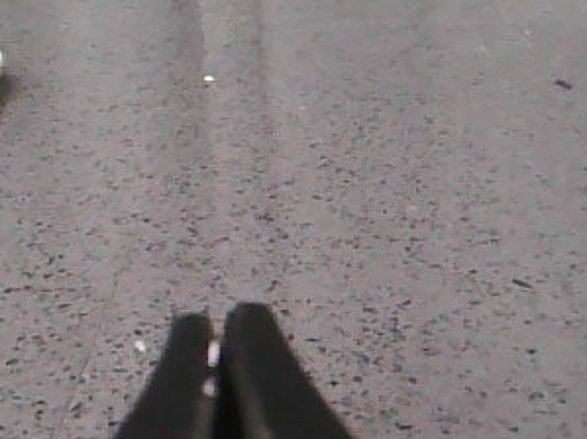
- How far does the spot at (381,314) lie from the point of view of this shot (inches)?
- It's about 11.3 in away.
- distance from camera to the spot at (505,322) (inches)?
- Its depth is about 11.3 in.
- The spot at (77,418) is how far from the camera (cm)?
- Around 24.4 cm.
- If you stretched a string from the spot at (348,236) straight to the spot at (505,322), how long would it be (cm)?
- Just about 6.1 cm.
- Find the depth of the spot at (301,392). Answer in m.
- Somewhere near 0.094 m.
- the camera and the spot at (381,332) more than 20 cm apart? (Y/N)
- Y
